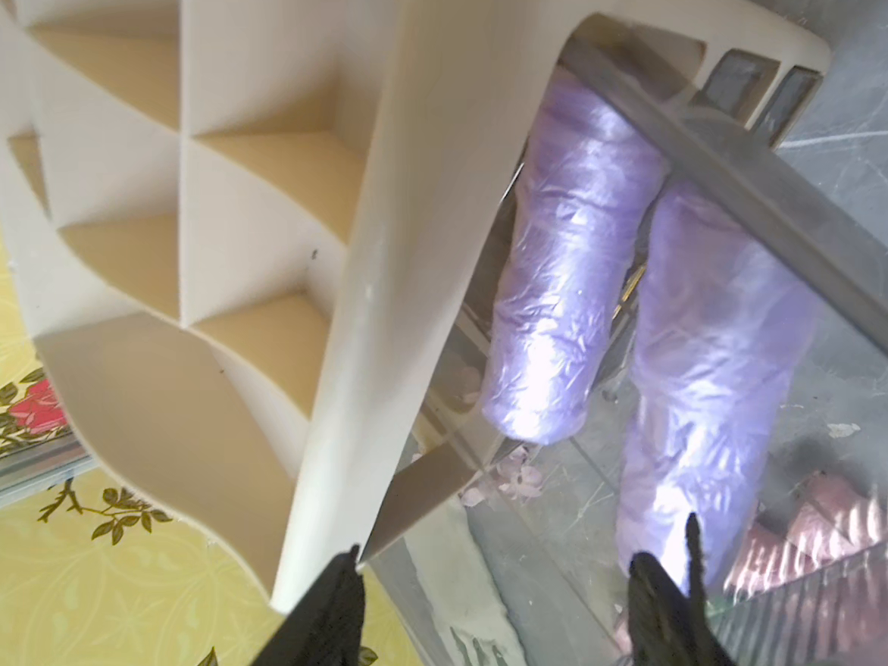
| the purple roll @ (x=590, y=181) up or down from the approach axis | up |
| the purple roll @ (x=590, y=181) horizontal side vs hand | right |
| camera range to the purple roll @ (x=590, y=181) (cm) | 12.5 |
